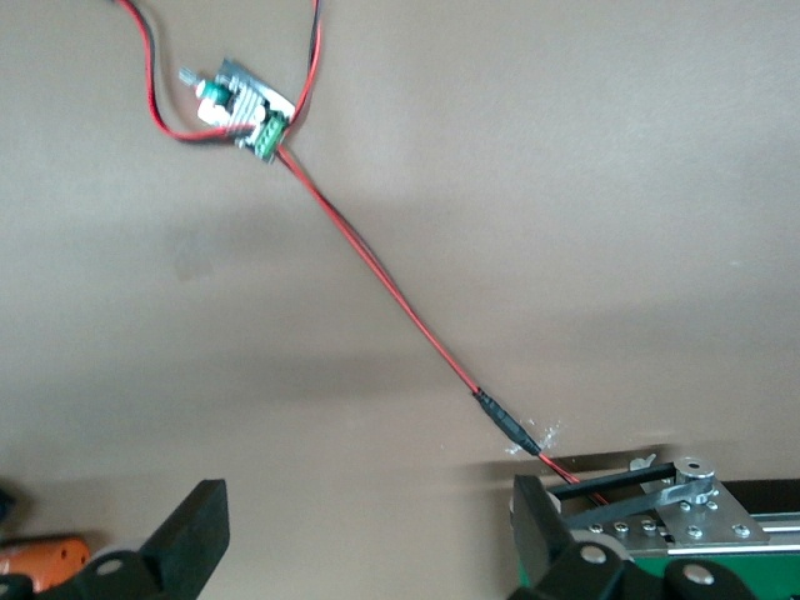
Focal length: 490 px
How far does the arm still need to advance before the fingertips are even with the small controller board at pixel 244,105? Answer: 12.2 centimeters.
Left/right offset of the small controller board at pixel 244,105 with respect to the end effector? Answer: Around 8.0 centimeters left.
